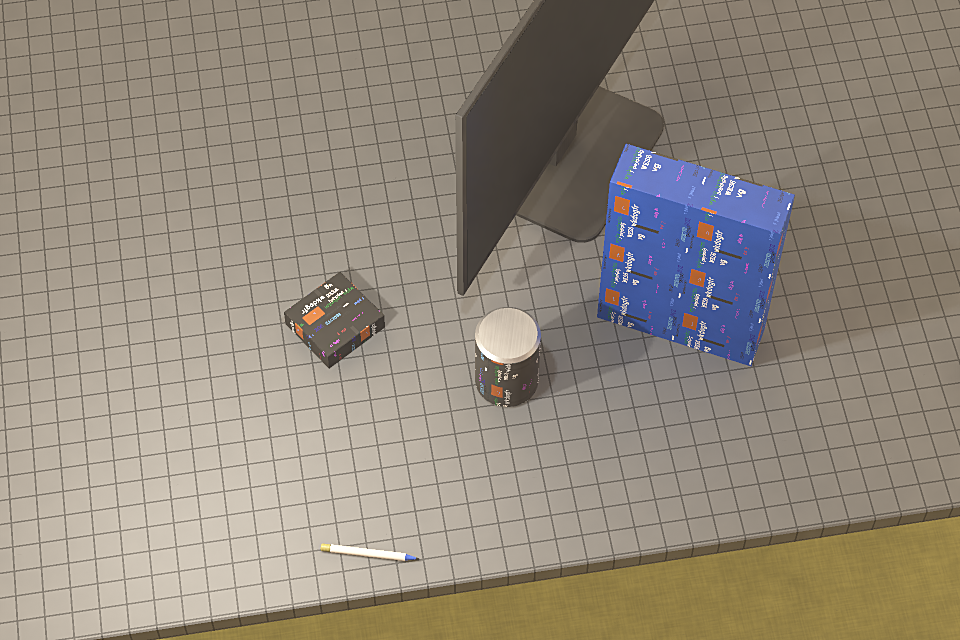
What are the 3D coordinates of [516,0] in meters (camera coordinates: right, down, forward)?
(0.047, -0.416, 2.811)

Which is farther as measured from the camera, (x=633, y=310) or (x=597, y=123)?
(x=597, y=123)

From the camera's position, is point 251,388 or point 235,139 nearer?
point 251,388

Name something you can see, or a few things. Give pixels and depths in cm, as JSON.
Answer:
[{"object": "can", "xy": [507, 356], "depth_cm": 241.0}, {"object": "box", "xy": [691, 253], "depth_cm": 237.9}]

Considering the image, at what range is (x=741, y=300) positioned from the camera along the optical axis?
2420 millimetres

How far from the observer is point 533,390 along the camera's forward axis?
98.28 inches

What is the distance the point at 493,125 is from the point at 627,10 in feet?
1.27

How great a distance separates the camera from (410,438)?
248.1 centimetres

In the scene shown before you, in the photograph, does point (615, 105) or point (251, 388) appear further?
point (615, 105)

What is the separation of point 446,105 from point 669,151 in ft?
0.94

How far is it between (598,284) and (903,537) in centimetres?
86.8

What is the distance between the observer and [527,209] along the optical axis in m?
2.63

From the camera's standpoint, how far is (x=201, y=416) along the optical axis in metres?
2.50

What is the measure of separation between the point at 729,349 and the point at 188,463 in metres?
0.64

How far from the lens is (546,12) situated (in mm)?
2307

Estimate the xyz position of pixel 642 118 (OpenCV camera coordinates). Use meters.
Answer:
(0.203, -0.252, 2.702)

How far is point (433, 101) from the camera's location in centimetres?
272.7

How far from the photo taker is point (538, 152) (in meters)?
2.52
